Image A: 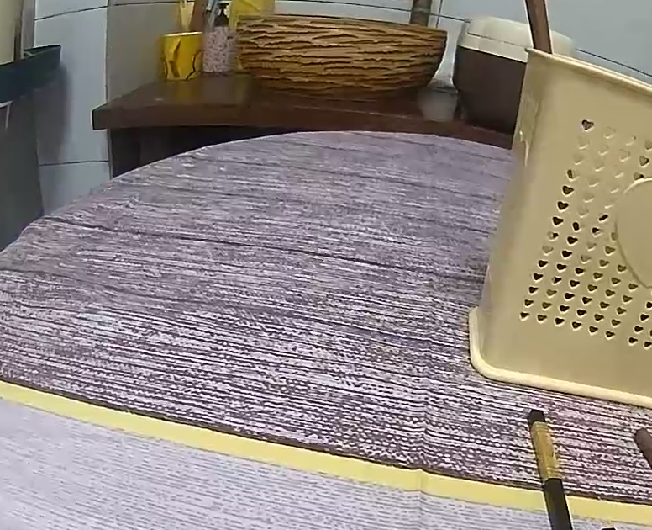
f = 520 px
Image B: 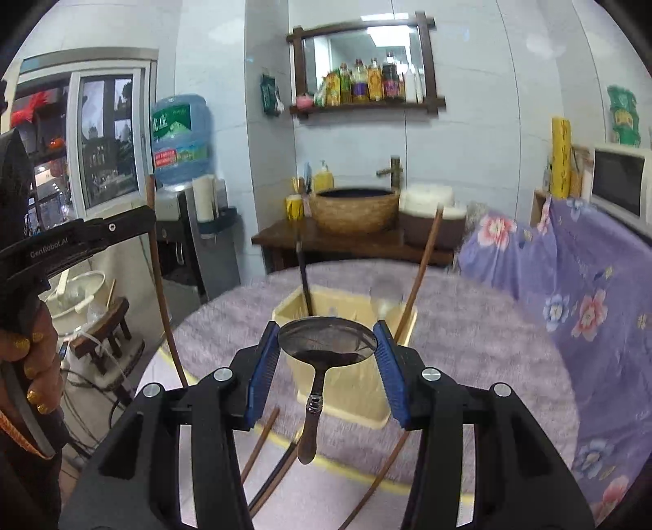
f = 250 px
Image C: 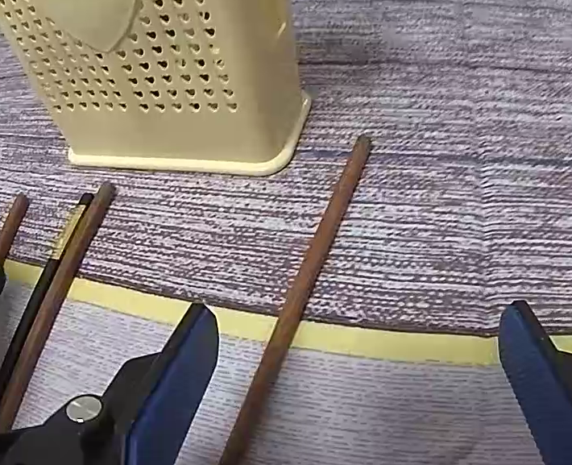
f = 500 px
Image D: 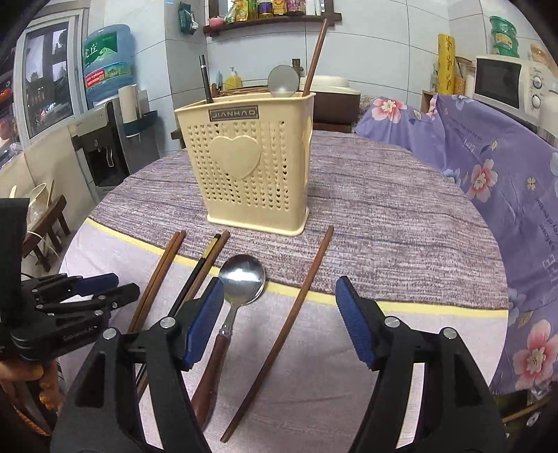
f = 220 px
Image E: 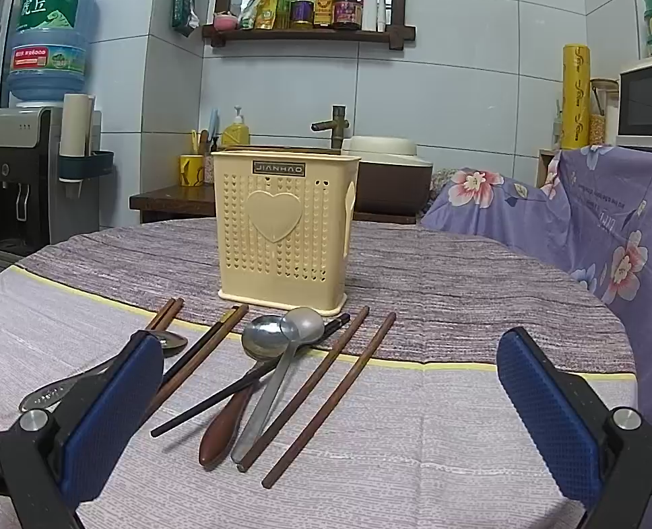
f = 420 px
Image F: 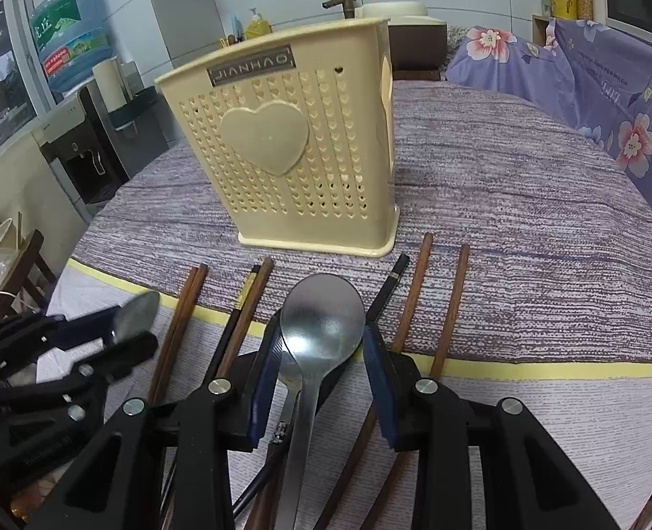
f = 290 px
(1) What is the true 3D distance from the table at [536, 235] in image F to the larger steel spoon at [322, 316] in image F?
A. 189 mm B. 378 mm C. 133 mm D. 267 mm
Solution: A
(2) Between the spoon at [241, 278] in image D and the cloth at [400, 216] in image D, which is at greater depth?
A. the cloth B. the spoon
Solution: A
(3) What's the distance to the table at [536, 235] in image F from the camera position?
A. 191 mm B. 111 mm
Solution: A
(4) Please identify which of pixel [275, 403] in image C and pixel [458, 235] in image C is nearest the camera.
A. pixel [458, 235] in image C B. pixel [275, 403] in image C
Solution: B
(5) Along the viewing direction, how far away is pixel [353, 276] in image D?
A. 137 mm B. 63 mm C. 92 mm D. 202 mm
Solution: D
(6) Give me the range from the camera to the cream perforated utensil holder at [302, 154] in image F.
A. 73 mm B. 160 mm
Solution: B
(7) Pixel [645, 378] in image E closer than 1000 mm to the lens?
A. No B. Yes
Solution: B
